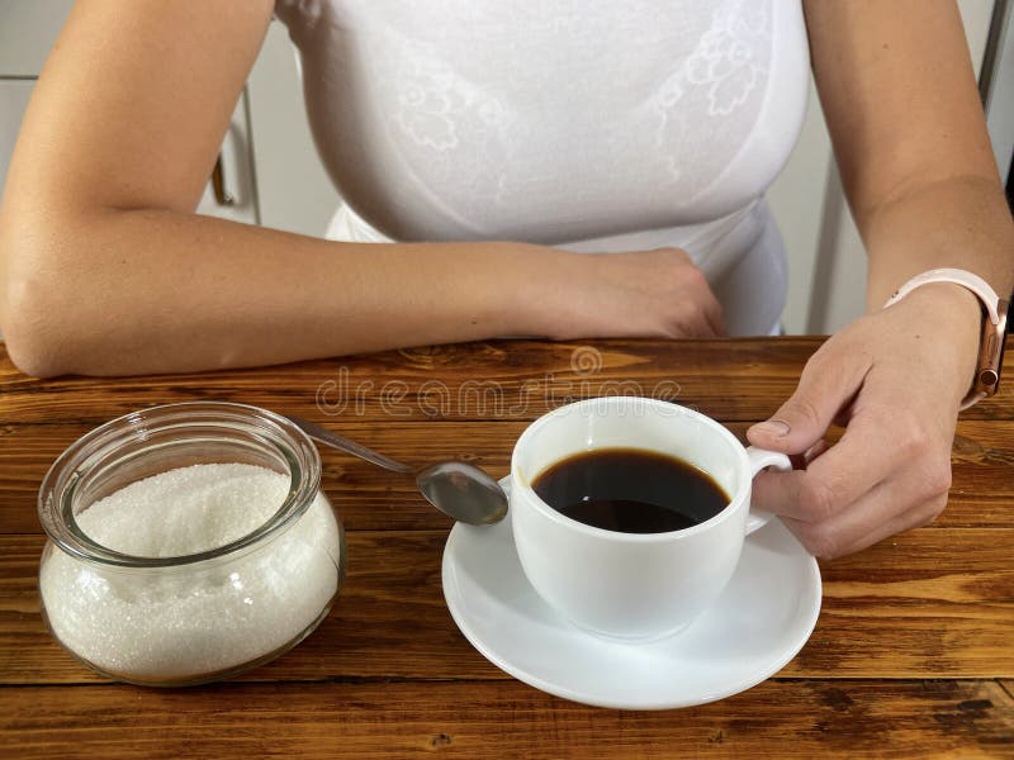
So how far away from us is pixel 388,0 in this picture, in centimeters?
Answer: approx. 87.8 centimeters
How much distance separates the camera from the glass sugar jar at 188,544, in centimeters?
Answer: approx. 58.6 centimeters
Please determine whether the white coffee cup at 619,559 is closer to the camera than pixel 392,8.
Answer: yep
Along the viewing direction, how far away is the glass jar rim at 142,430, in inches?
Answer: approx. 25.0 inches
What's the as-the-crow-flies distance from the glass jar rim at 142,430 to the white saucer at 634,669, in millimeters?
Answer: approx. 230 millimeters
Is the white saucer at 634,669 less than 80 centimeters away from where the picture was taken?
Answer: yep
